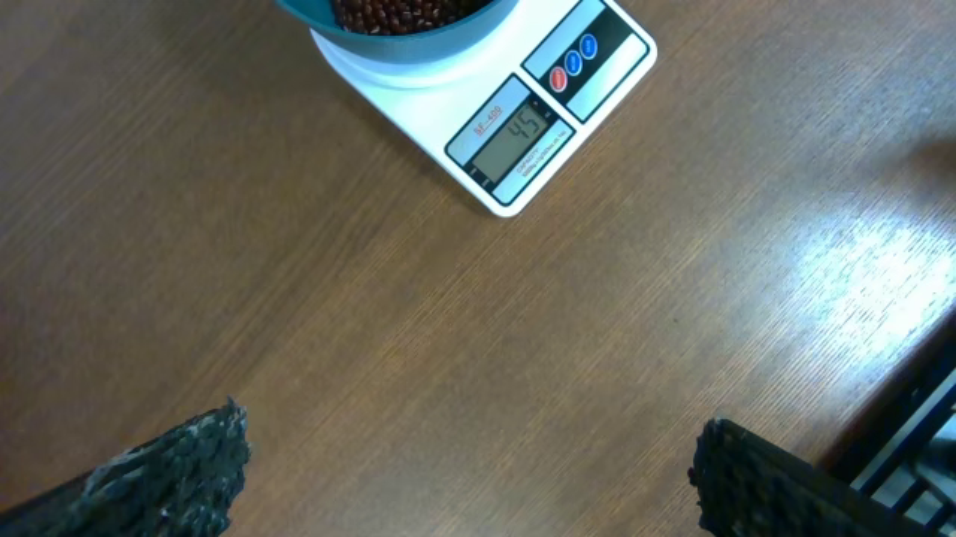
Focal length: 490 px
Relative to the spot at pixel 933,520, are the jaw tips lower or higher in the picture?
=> higher
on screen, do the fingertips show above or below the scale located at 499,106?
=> below
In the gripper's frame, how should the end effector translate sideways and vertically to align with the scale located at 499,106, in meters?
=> right 0.013m, then up 0.030m
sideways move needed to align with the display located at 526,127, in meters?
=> right 0.030m
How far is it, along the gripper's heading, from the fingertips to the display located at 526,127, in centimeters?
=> about 24.8cm
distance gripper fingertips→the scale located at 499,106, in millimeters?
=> about 254mm
